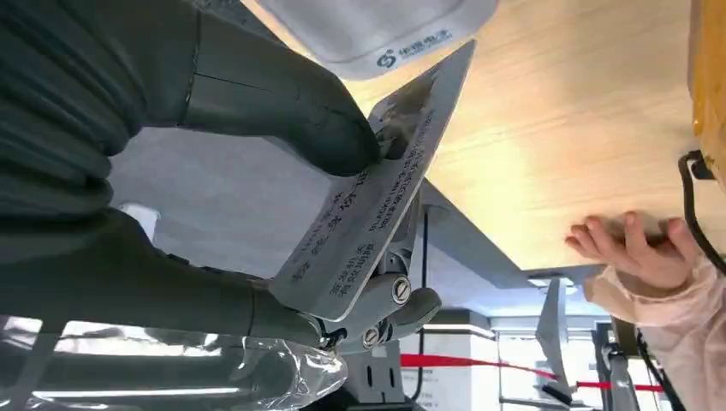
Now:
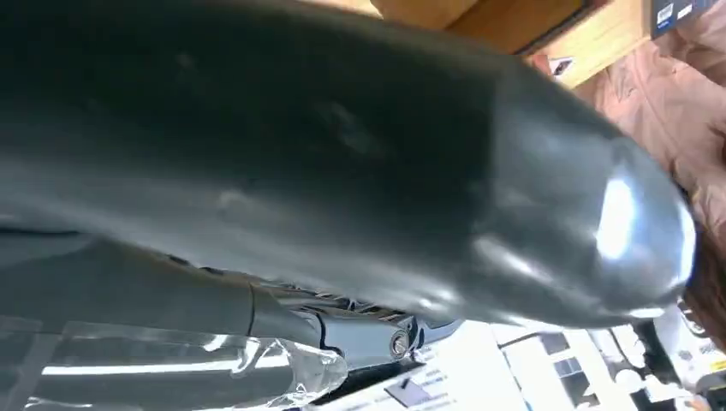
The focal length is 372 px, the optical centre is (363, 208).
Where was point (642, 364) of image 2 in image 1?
out of view
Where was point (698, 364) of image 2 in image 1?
out of view
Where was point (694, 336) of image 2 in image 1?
out of view
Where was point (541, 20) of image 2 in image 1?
out of view
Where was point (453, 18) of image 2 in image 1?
out of view
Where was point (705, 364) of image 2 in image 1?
out of view
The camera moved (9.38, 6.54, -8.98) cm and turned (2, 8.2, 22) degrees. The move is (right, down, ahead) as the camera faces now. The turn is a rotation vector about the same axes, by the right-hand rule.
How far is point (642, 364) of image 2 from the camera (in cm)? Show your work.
Match in image 1: out of view, so can't triangulate
Depth ≈ 148.5 cm
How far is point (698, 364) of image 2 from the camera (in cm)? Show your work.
Match in image 1: out of view, so can't triangulate
Depth ≈ 133.0 cm
